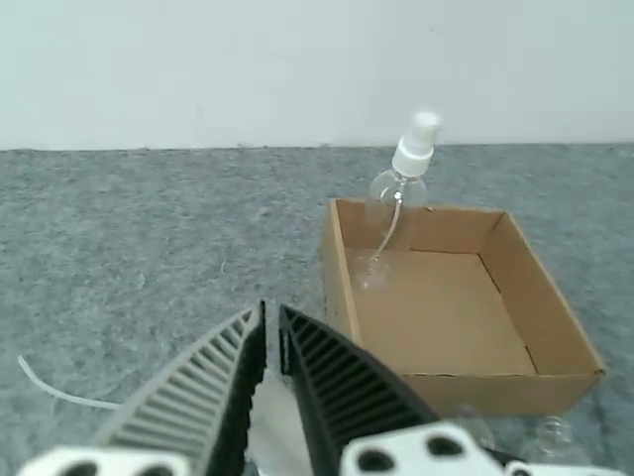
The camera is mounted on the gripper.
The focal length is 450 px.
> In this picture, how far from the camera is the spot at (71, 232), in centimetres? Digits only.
41.1
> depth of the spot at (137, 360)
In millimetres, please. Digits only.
334
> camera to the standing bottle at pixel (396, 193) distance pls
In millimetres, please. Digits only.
358
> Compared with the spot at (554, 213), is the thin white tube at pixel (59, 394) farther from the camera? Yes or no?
No
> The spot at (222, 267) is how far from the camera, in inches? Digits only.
16.0
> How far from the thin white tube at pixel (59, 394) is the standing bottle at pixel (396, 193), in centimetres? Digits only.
28.0
